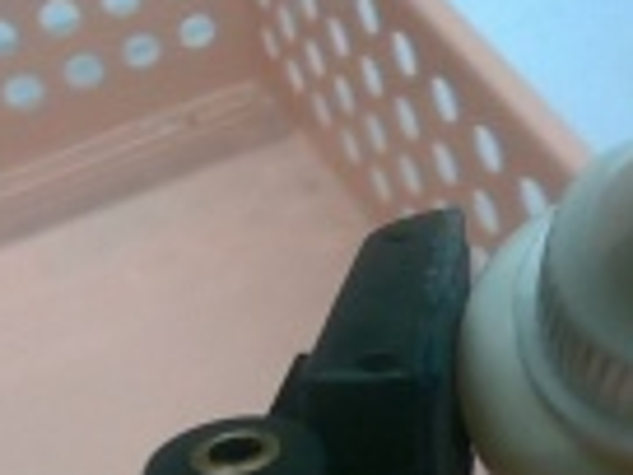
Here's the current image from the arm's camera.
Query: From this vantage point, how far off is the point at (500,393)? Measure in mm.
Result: approx. 91 mm
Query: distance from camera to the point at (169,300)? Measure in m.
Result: approx. 0.255 m
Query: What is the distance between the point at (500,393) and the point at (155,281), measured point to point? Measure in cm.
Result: approx. 17.6 cm
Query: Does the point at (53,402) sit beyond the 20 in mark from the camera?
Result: no
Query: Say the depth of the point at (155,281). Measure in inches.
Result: approx. 10.2 in
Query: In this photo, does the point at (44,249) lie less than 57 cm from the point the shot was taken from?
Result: yes
